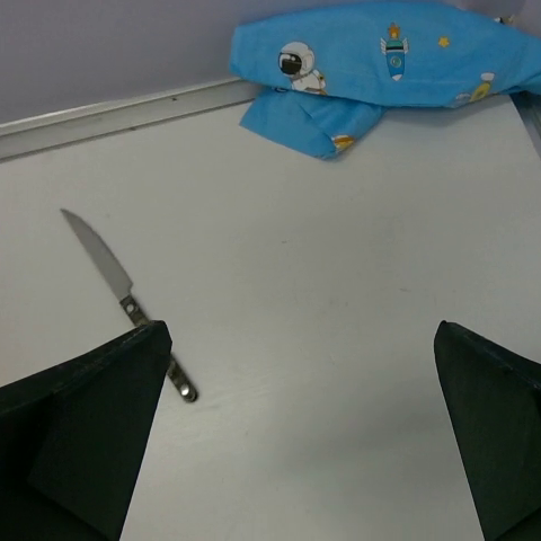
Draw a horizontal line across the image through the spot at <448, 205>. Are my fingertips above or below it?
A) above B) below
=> B
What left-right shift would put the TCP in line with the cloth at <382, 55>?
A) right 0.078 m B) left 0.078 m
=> A
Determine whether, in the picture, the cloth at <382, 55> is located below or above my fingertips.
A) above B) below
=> A
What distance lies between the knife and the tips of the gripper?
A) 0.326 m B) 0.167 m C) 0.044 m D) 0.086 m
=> A
